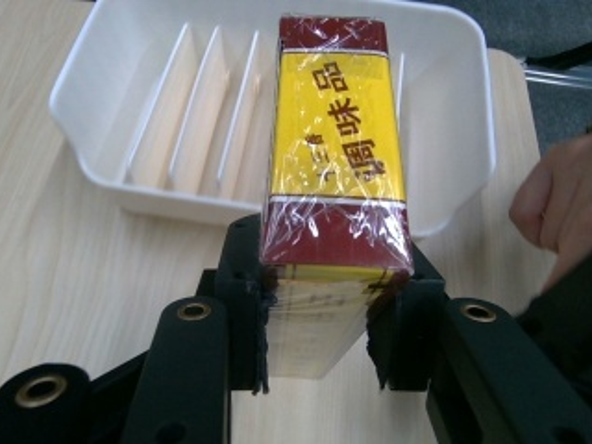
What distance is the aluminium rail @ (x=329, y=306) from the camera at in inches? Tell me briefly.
The camera can't see the aluminium rail from here.

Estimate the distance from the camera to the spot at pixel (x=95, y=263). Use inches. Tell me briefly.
Around 10.3 inches.

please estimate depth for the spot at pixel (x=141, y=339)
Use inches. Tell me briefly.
Roughly 9.6 inches from the viewpoint.

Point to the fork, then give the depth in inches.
I can't tell, because I don't see any fork.

